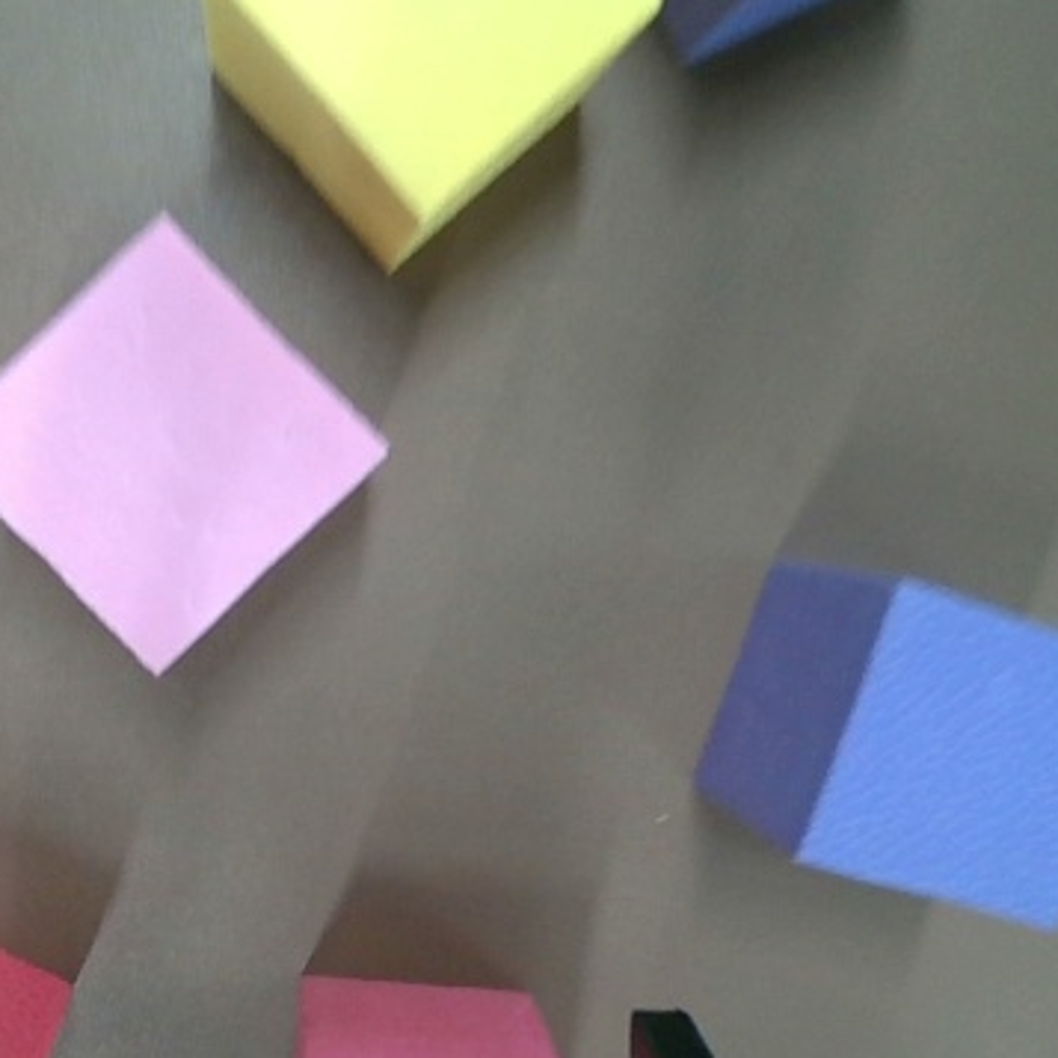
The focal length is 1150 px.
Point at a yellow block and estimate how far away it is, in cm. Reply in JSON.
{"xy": [404, 42], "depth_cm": 20.6}
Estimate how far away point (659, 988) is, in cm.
29.6
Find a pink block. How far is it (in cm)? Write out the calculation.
Location: (161, 443)
Opposite edges: (45, 330), (274, 562)
Size in pixels = √((274 - 45)² + (562 - 330)²) = 326 px
Actual size ≈ 5.9 cm
Distance = focal length × actual size / size in pixels = 1150 × 5.9 / 326 = 20.8 cm
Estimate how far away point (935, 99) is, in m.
0.272
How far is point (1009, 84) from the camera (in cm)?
27.4
